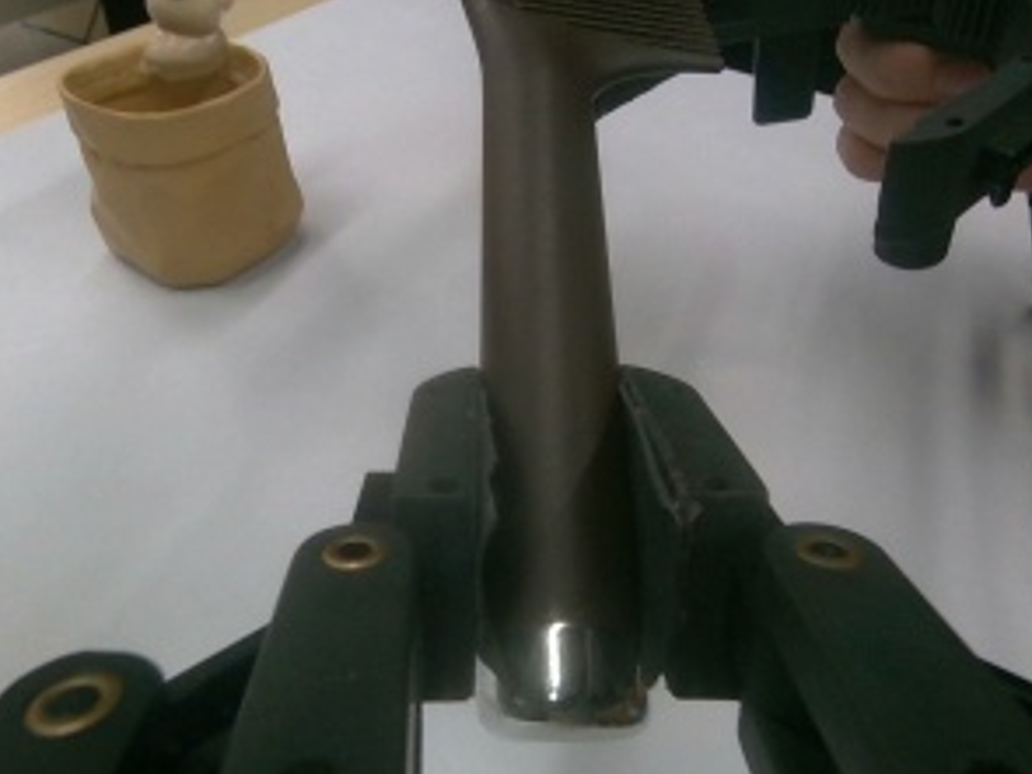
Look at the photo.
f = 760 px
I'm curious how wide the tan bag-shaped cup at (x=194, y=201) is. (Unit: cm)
around 7.2cm
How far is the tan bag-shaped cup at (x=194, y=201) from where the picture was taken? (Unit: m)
around 0.286m
